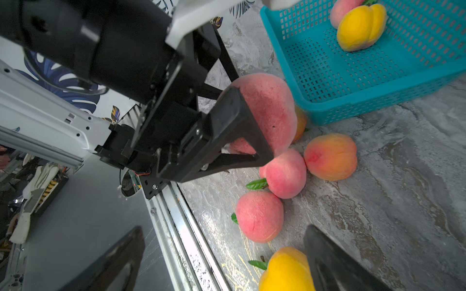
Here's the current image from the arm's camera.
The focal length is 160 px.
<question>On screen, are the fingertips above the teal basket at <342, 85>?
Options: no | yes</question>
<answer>no</answer>
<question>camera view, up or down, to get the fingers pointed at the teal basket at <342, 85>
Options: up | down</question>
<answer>up</answer>
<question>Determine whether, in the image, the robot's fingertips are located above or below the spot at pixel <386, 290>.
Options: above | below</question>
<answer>above</answer>
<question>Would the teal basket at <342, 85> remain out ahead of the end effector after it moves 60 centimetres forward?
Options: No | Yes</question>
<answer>No</answer>
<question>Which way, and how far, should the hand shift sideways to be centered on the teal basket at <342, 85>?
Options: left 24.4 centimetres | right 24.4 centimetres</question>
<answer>right 24.4 centimetres</answer>
